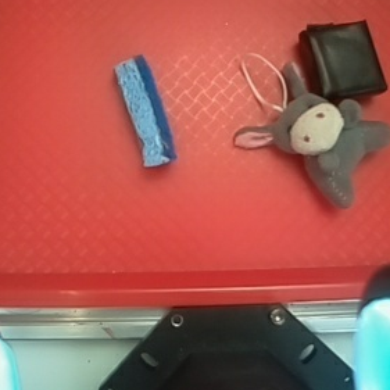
### Depth to the black block at [346, 60], please.
26.9 cm

### Depth to the gray animal at [325, 131], please.
25.7 cm

### Depth to the blue sponge at [143, 111], please.
26.9 cm

### Depth to point [24, 86], please.
29.0 cm

### Depth to point [72, 341], please.
29.3 cm

### Depth to point [271, 89], please.
29.5 cm

### In this image, is point [89, 244] over 14 cm away from the camera?
yes

